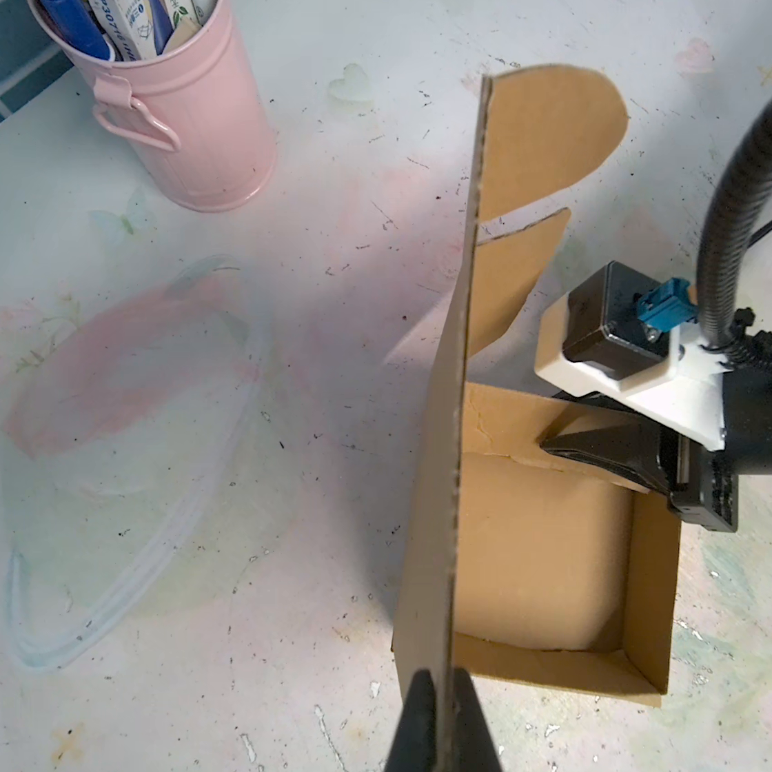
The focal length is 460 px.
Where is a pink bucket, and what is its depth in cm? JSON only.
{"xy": [181, 102], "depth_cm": 25.7}
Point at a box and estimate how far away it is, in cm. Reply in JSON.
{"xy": [544, 547], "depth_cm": 32.3}
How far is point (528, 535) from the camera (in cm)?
32.3
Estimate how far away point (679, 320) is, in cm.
16.6
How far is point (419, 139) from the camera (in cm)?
37.0
